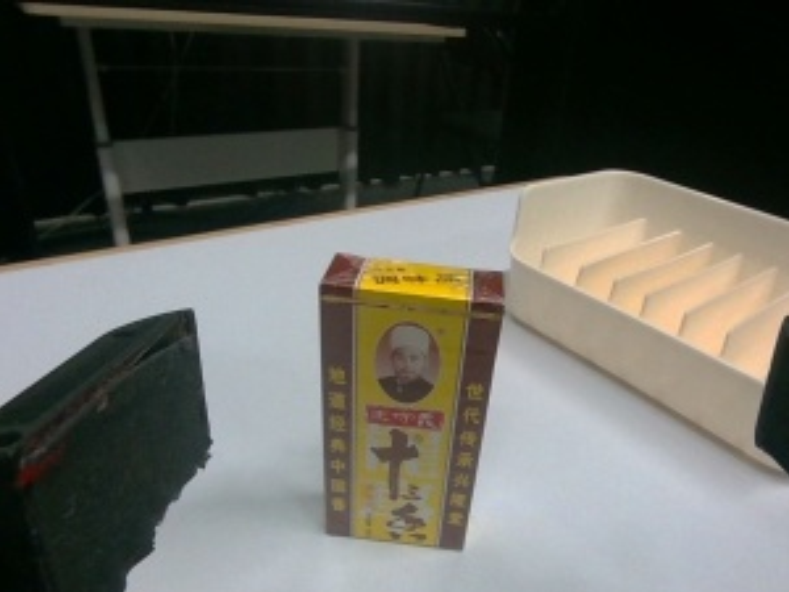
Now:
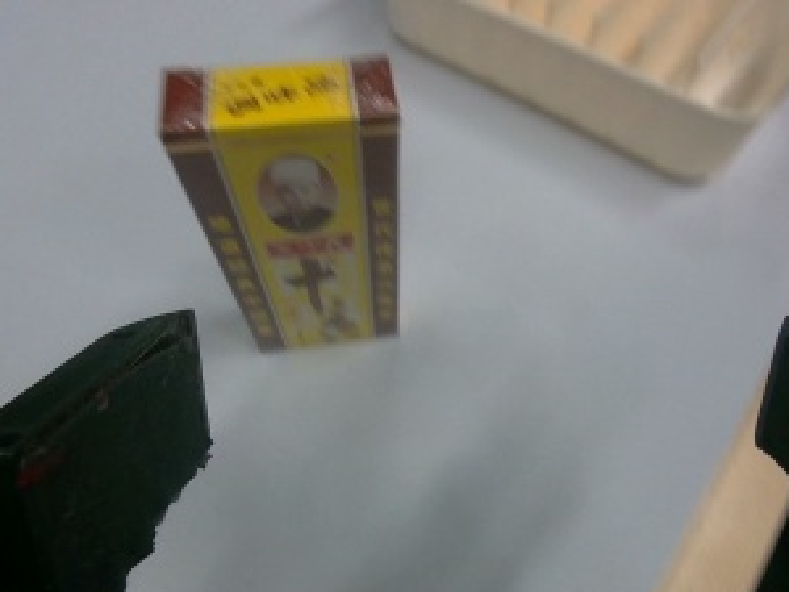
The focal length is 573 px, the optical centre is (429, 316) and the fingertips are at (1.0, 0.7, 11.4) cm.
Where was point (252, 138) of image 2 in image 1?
[386, 301]
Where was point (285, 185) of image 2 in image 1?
[399, 349]
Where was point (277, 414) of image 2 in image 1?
out of view
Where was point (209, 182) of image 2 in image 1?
[341, 333]
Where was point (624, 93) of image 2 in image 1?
[710, 378]
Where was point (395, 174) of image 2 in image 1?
[492, 361]
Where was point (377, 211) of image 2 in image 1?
[469, 395]
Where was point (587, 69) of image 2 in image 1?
[674, 354]
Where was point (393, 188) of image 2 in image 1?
[488, 375]
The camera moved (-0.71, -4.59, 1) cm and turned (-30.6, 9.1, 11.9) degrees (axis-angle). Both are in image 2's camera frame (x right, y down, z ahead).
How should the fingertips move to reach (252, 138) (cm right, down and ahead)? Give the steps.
In image 1: (386, 301)
Lens distortion: small
Without the rotation = (386, 301) rotated by (30.6, -9.1, -11.9) degrees = (235, -24)
Shift in y = -24 - 138 = -162 px
Pixels from centre = -24 - 316 = -340 px
Depth = (focal length * move down - pixels from centre * move ahead) / shift = (573 * (-4.59) - (-340) * 1) / (-162) = (-2630.07 - (-340)) / (-162) = -2290.07 / (-162) = 14.1 cm
Right of the camera = (x - centre x) * depth / focal length = (252 - 429) * 14.1 / 573 = -4.4 cm
Down from the camera = (y - centre y) * depth / focal length = (138 - 316) * 14.1 / 573 = -4.4 cm
From the fingertips = (right, down, depth) - fingertips = (-4.4, -4.4, 14.1) - (1.0, 0.7, 11.4) = (-5.4, -5.1, 2.7) cm
Between the fingers? no
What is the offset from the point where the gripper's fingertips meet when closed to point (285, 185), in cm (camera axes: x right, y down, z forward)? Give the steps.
In image 1: (399, 349)
Lens distortion: small
Without the rotation = (399, 349) rotated by (30.6, -9.1, -11.9) degrees = (268, 37)
Shift in y = 37 - 185 = -148 px
Pixels from centre = 37 - 316 = -279 px
Depth = (focal length * move down - pixels from centre * move ahead) / shift = (573 * (-4.59) - (-279) * 1) / (-148) = (-2630.07 - (-279)) / (-148) = -2351.07 / (-148) = 15.9 cm
Right of the camera = (x - centre x) * depth / focal length = (285 - 429) * 15.9 / 573 = -4.0 cm
Down from the camera = (y - centre y) * depth / focal length = (185 - 316) * 15.9 / 573 = -3.6 cm
From the fingertips = (right, down, depth) - fingertips = (-4.0, -3.6, 15.9) - (1.0, 0.7, 11.4) = (-5.0, -4.3, 4.5) cm
Between the fingers? no
